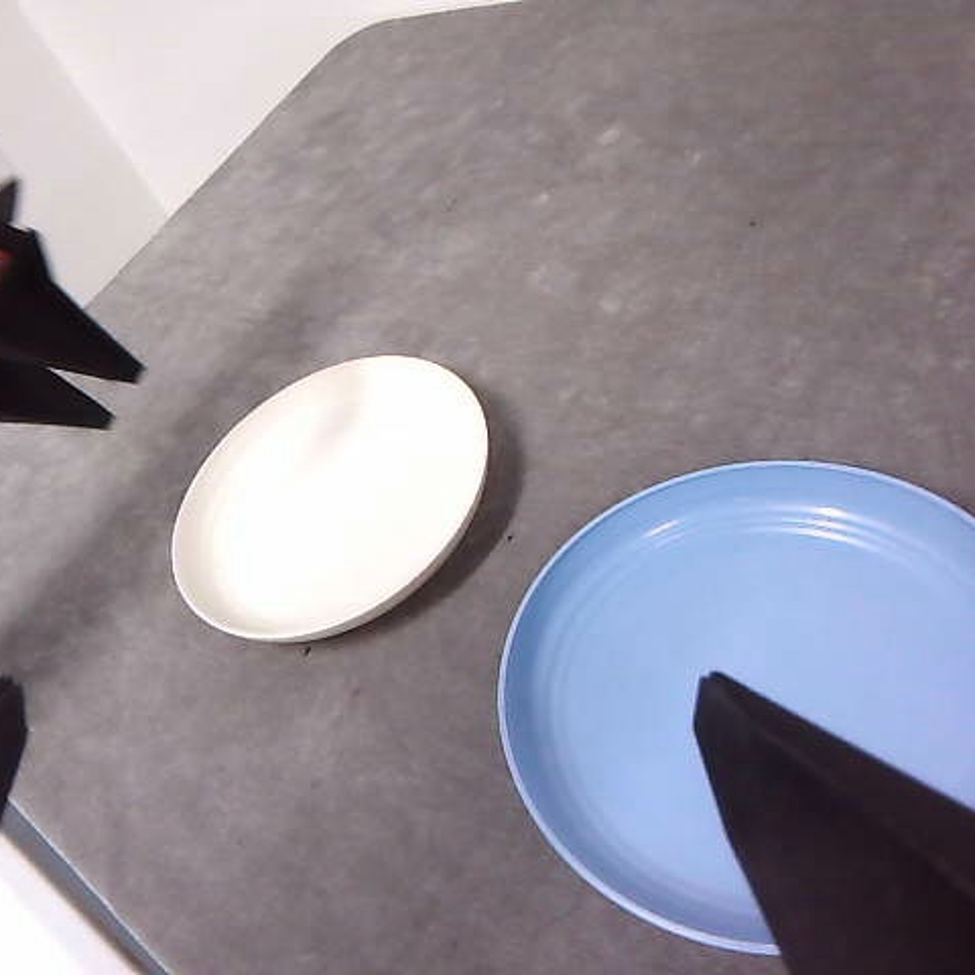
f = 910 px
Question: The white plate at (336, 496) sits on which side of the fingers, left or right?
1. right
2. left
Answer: 2

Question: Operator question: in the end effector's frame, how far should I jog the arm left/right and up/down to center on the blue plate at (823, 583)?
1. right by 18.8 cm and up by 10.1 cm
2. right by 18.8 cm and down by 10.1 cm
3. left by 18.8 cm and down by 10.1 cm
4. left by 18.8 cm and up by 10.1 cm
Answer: 2

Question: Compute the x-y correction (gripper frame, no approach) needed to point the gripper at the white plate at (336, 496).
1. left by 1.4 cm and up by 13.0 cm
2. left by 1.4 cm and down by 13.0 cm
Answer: 2

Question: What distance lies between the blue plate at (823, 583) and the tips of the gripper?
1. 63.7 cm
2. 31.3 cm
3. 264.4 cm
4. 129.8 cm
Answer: 2

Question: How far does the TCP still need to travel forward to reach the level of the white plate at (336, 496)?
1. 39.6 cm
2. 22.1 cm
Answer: 1

